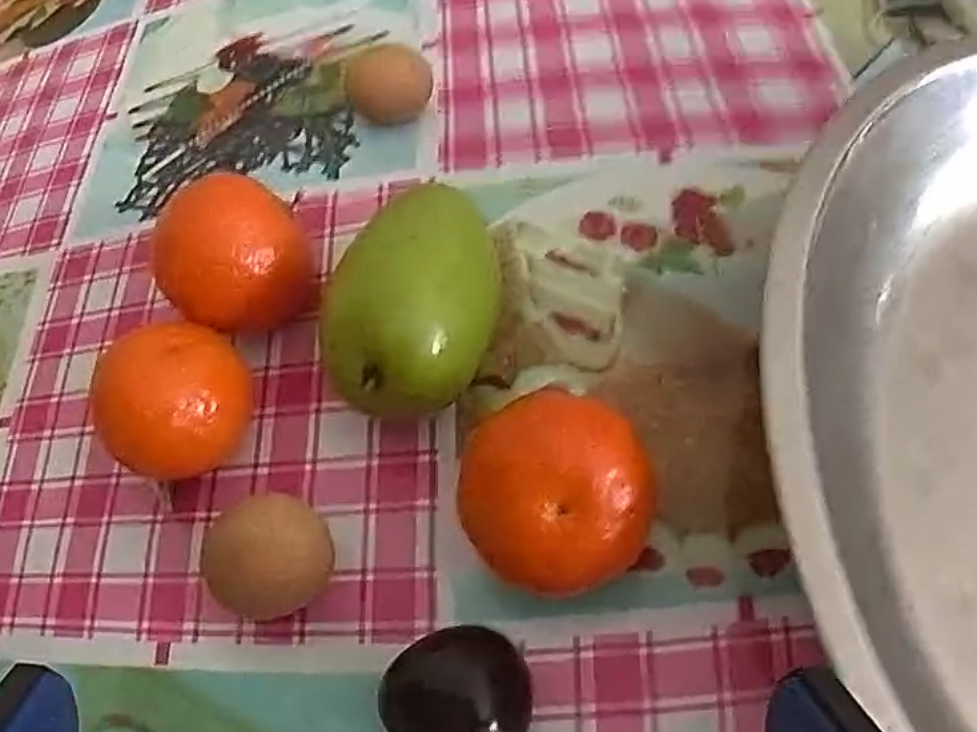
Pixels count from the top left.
Does the left side of the frame lie nearer to the steel plate @ <963, 198> than the right side does?
[1] no
[2] yes
[1]
Once the photo is flipped left to right, which side of the frame holds the steel plate @ <963, 198>, right or left?
[1] left
[2] right
[1]
